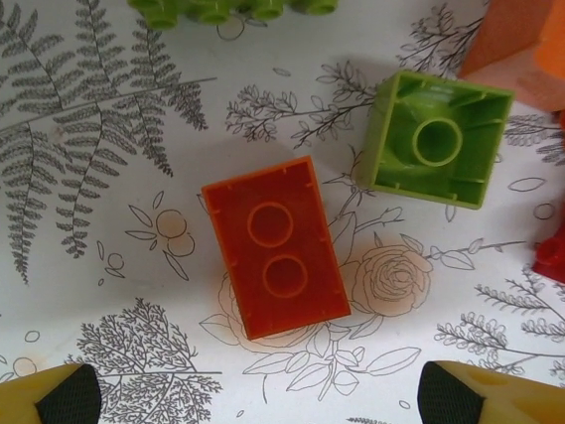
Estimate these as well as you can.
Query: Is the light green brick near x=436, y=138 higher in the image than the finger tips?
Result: yep
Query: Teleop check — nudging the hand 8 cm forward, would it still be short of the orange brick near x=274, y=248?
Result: nope
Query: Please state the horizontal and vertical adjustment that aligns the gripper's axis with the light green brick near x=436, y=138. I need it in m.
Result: right 0.051 m, up 0.050 m
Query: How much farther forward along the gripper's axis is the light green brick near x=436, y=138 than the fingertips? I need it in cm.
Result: 4.2 cm
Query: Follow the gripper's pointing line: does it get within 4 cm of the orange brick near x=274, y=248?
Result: yep
